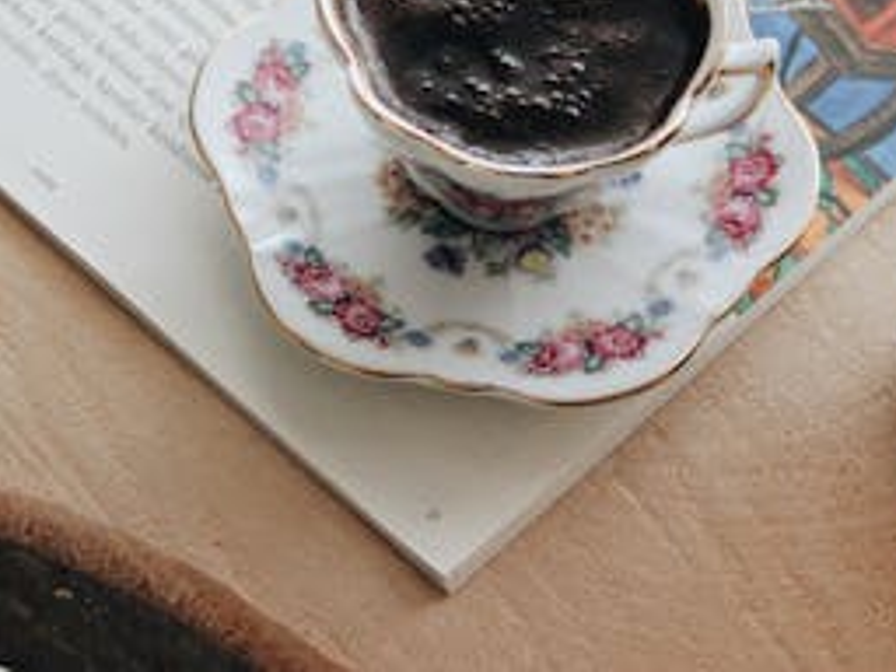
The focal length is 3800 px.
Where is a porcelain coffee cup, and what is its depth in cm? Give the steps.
Pixel: (540, 176)
Edge pixels: (323, 29), (775, 78)
Apparent size = sqrt((775 - 323)**2 + (78 - 29)**2) = 455 px
True size ~ 8.2 cm
Depth = focal length * true size / apparent size = 3800 * 8.2 / 455 = 68.5 cm
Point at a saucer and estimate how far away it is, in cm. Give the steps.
Pixel: (488, 281)
Edge pixels: (222, 183), (747, 281)
Apparent size = sqrt((747 - 222)**2 + (281 - 183)**2) = 534 px
True size ~ 10.0 cm
Depth = focal length * true size / apparent size = 3800 * 10.0 / 534 = 71.2 cm
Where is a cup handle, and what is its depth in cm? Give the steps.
Pixel: (736, 89)
Edge pixels: (684, 141), (775, 43)
Apparent size = sqrt((775 - 684)**2 + (141 - 43)**2) = 134 px
True size ~ 2.5 cm
Depth = focal length * true size / apparent size = 3800 * 2.5 / 134 = 70.9 cm
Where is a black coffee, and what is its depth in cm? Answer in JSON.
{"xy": [526, 15], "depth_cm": 68.3}
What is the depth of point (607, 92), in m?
0.68
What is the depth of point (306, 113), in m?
0.72
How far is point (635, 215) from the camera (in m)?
0.71
